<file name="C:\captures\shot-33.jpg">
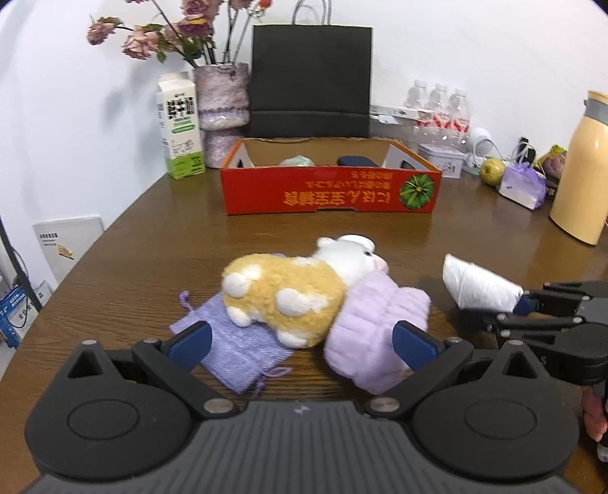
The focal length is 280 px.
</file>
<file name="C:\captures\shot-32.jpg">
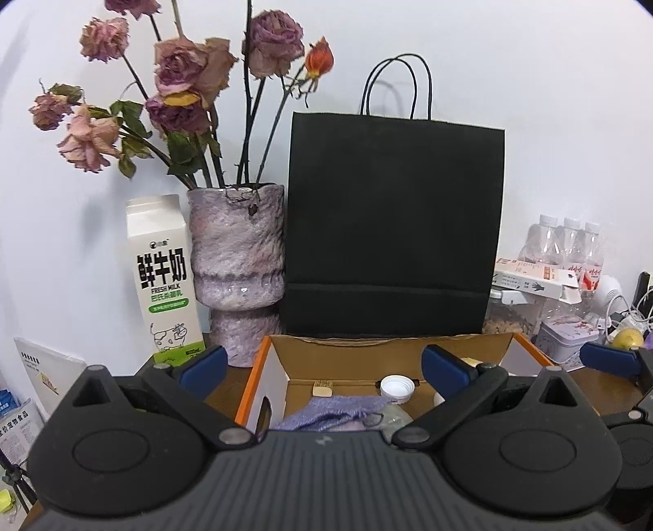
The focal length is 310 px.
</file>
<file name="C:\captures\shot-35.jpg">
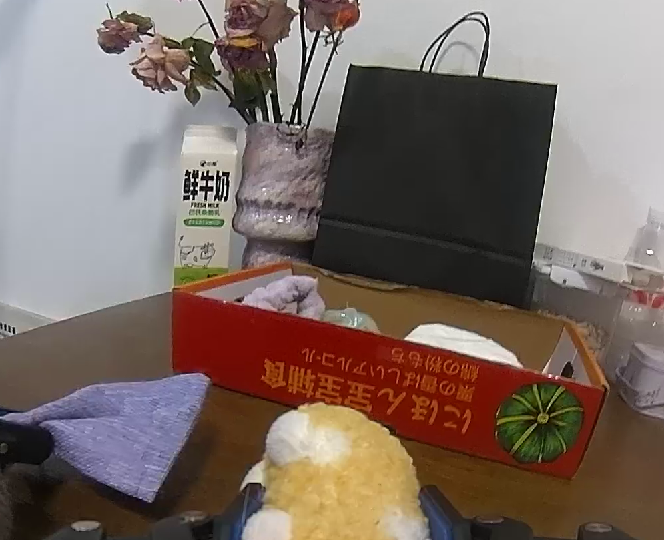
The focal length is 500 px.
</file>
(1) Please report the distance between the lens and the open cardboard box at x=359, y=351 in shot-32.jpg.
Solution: 14.0 in, roughly.
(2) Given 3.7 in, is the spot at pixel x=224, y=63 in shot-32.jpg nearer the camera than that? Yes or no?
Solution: No.
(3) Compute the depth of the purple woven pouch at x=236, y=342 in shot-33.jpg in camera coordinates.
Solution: Approximately 8.2 in.
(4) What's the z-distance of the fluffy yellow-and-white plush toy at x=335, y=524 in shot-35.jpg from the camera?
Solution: 3.8 in.
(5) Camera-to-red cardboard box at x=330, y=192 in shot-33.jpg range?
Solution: It's about 15.5 in away.
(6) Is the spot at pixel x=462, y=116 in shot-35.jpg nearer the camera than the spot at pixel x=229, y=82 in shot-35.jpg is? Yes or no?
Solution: Yes.
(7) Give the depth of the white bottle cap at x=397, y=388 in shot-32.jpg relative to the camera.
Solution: Roughly 13.5 in.
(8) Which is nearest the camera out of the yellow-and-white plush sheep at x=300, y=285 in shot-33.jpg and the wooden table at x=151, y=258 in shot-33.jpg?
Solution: Closer: the yellow-and-white plush sheep
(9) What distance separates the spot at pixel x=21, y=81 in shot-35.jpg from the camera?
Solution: About 38.8 in.
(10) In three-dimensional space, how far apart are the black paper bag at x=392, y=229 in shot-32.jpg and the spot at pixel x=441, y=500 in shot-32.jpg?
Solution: It comes to 12.4 in.
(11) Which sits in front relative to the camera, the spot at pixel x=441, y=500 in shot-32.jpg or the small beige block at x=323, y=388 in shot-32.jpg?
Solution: The spot at pixel x=441, y=500 in shot-32.jpg is nearer the lens.
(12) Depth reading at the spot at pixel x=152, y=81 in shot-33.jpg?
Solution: It's about 22.6 in away.
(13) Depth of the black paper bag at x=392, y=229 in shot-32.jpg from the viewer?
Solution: About 13.2 in.
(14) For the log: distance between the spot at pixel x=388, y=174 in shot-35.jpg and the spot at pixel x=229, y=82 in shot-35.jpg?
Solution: ~11.3 in
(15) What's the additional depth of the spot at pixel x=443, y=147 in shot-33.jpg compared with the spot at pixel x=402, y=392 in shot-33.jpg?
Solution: Estimated 21.5 in.
